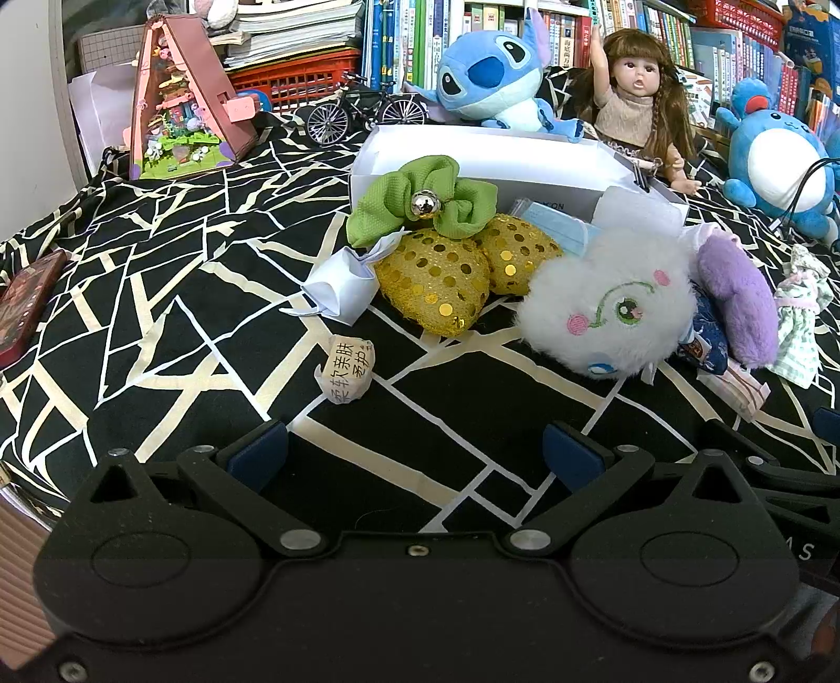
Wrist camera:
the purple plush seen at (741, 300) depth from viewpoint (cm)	15.3
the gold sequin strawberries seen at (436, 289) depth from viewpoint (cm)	18.3
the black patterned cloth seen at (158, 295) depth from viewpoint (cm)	22.3
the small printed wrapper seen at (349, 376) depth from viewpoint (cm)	15.9
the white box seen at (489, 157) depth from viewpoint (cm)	42.0
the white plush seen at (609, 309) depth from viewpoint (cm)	15.7
